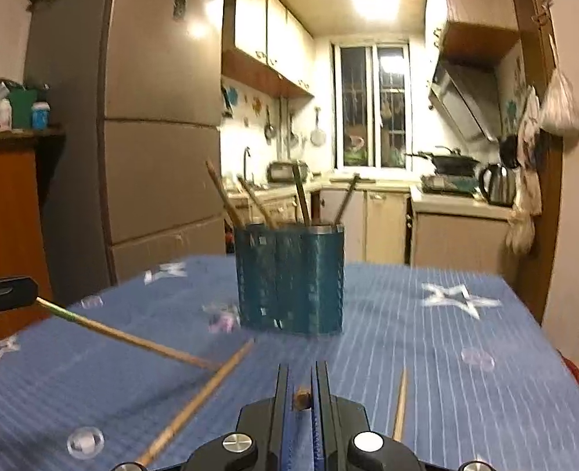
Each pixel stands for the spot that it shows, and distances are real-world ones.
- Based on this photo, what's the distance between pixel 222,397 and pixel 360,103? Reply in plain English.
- Measured in 3D, the distance from pixel 222,397 to pixel 360,103 is 352 centimeters.
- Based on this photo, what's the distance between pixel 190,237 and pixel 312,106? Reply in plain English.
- Measured in 3D, the distance from pixel 190,237 to pixel 312,106 is 262 centimeters.
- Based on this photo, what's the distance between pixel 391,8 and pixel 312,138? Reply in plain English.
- Measured in 3D, the distance from pixel 391,8 to pixel 312,138 is 150 centimeters.
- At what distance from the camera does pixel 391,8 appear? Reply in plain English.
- From where the picture was taken, pixel 391,8 is about 246 centimeters away.
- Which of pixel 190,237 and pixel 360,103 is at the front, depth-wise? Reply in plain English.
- Comparing pixel 190,237 and pixel 360,103, the smaller distance from the camera belongs to pixel 190,237.
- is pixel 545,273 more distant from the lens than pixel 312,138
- no
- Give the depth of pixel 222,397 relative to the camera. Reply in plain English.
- In this image, the depth of pixel 222,397 is roughly 32 centimeters.
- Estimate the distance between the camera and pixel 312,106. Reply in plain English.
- Pixel 312,106 sits 341 centimeters from the camera.
